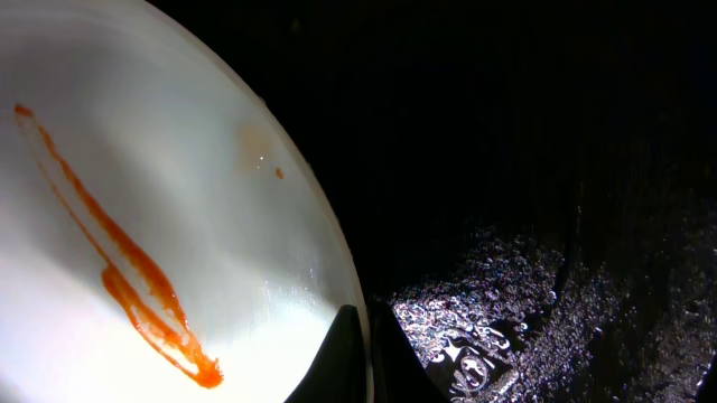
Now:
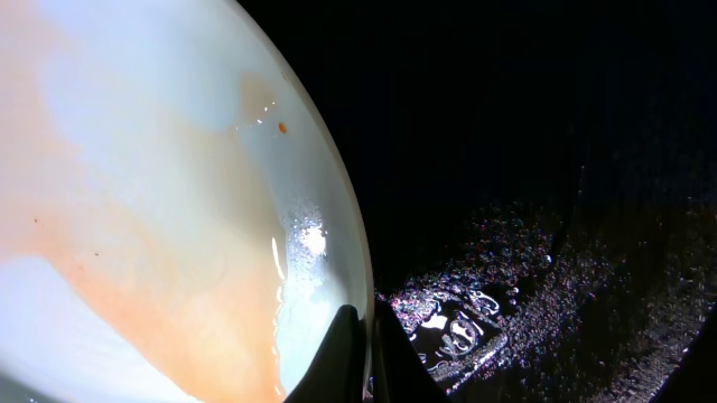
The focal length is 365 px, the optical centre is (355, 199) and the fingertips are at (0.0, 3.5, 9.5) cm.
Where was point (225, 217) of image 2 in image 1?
[230, 252]
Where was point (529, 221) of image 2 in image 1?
[531, 258]
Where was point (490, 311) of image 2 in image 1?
[499, 347]
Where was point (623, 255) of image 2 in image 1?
[626, 290]
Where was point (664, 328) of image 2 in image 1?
[676, 362]
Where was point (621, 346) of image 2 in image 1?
[633, 380]
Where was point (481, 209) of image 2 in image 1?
[484, 249]
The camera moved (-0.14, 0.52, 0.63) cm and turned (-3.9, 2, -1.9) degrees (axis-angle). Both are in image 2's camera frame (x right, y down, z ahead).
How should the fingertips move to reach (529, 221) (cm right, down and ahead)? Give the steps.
Same point in image 1: (531, 258)
Lens distortion: small
Corrected for the turn = (531, 258) rotated by (3.9, -2, 1.9) degrees = (512, 237)
Disparity in x = 512 - 529 = -17 px
Pixels from centre = 512 - 355 = 157 px
Depth = (focal length * move right - pixels from centre * move ahead) / disparity = (365 * (-0.14) - 157 * 0.63) / (-17) = (-51.1 - 98.91) / (-17) = -150.01 / (-17) = 8.8 cm
Right of the camera = (x - centre x) * depth / focal length = (529 - 355) * 8.8 / 365 = 4.2 cm
Down from the camera = (y - centre y) * depth / focal length = (221 - 199) * 8.8 / 365 = 0.5 cm
Offset = (right, down, depth) - fingertips = (4.2, 0.5, 8.8) - (0.0, 3.5, 9.5) = (4.2, -3.0, -0.7) cm
Between the fingers? no
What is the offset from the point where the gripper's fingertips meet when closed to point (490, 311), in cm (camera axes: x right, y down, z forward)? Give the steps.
Same point in image 1: (499, 347)
Lens distortion: small
Corrected for the turn = (499, 347) rotated by (3.9, -2, 1.9) degrees = (477, 321)
Disparity in x = 477 - 490 = -13 px
Pixels from centre = 477 - 355 = 122 px
Depth = (focal length * move right - pixels from centre * move ahead) / disparity = (365 * (-0.14) - 122 * 0.63) / (-13) = (-51.1 - 76.86) / (-13) = -127.96 / (-13) = 9.8 cm
Right of the camera = (x - centre x) * depth / focal length = (490 - 355) * 9.8 / 365 = 3.6 cm
Down from the camera = (y - centre y) * depth / focal length = (311 - 199) * 9.8 / 365 = 3.0 cm
Offset = (right, down, depth) - fingertips = (3.6, 3.0, 9.8) - (0.0, 3.5, 9.5) = (3.6, -0.5, 0.3) cm
Between the fingers? maybe
